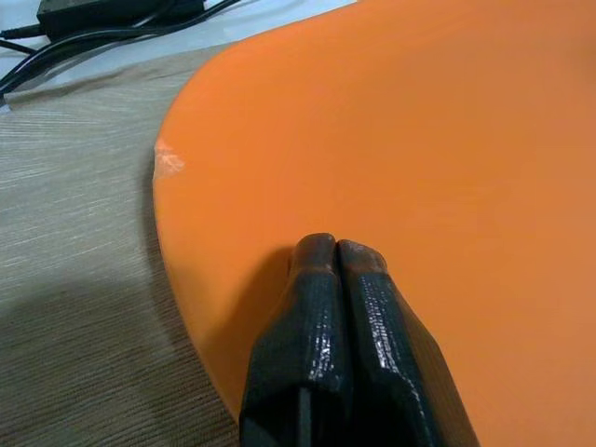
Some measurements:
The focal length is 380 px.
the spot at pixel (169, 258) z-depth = 102 mm.
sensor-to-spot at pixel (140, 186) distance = 132 mm.
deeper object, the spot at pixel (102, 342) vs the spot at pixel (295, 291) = The spot at pixel (102, 342).
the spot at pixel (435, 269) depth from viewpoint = 105 mm.
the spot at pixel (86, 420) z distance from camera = 84 mm.
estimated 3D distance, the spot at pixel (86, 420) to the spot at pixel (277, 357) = 55 mm.
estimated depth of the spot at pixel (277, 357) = 59 mm.
